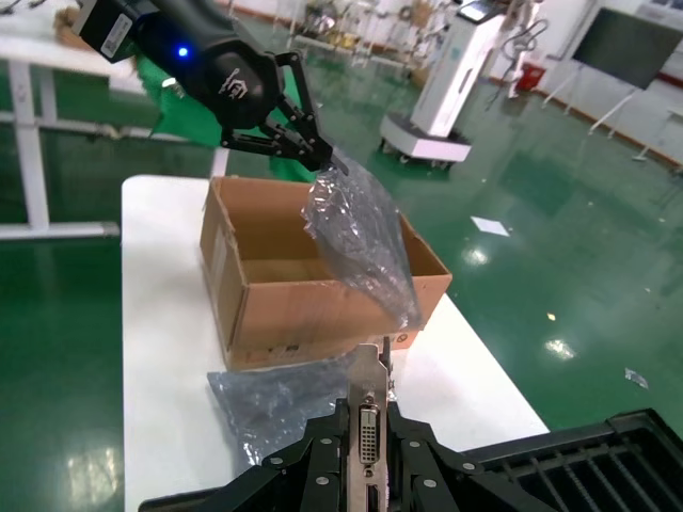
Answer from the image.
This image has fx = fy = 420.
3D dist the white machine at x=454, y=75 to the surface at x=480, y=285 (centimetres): 160
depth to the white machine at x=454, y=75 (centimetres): 296
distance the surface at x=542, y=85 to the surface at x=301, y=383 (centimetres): 797
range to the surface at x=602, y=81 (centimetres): 640
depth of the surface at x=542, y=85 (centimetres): 705
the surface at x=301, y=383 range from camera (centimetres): 56
